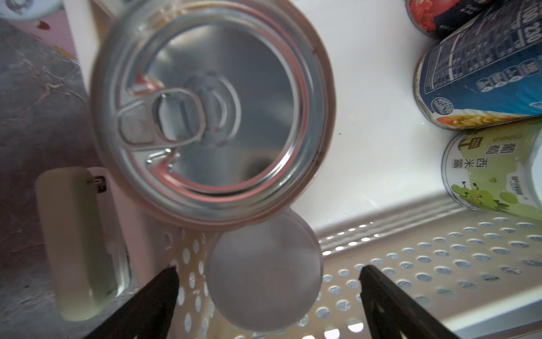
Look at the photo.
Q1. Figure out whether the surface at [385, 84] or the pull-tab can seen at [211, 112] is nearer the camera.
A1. pull-tab can seen at [211, 112]

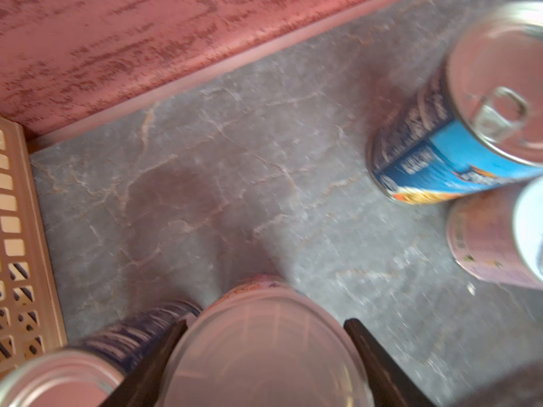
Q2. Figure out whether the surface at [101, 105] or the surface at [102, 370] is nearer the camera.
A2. surface at [102, 370]

